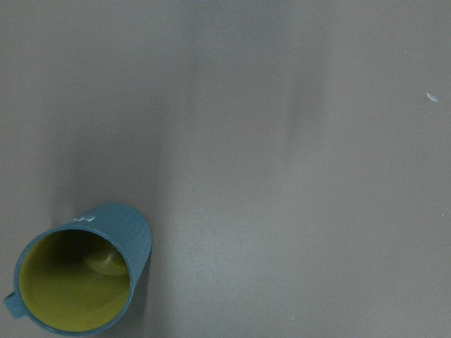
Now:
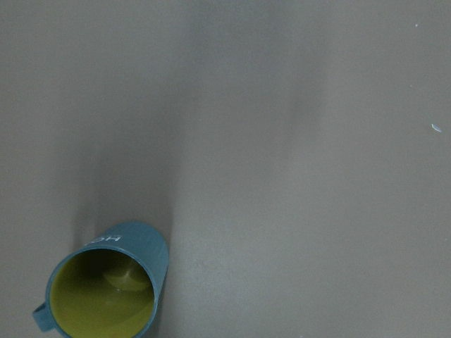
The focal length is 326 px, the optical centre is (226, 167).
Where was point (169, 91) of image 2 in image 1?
[149, 65]
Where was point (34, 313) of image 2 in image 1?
[6, 299]
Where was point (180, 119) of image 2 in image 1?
[162, 94]
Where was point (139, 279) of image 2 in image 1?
[121, 263]
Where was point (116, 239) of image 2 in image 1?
[89, 220]
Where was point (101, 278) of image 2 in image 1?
[81, 262]
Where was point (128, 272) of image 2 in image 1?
[110, 256]
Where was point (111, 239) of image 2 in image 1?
[84, 219]
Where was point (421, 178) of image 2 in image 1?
[415, 157]
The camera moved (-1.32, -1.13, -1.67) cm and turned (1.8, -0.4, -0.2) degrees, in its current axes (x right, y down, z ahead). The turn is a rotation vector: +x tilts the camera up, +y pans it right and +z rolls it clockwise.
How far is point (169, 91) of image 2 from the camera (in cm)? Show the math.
Match in image 1: (149, 65)
Lens distortion: small
Corrected for the turn = (149, 65) rotated by (-1.8, 0.4, 0.2) degrees = (152, 76)
Shift in x = 152 - 169 = -17 px
Pixels from centre = 152 - 226 = -74 px
Depth = (focal length * move right - pixels from centre * move ahead) / shift = (326 * (-1.32) - (-74) * (-1.67)) / (-17) = (-430.32 - 123.58) / (-17) = -553.9 / (-17) = 32.6 cm
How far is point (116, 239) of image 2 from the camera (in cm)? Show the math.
Match in image 1: (89, 220)
Lens distortion: small
Corrected for the turn = (89, 220) rotated by (-1.8, 0.4, 0.2) degrees = (91, 230)
Shift in x = 91 - 116 = -25 px
Pixels from centre = 91 - 226 = -135 px
Depth = (focal length * move right - pixels from centre * move ahead) / shift = (326 * (-1.32) - (-135) * (-1.67)) / (-25) = (-430.32 - 225.45) / (-25) = -655.77 / (-25) = 26.2 cm
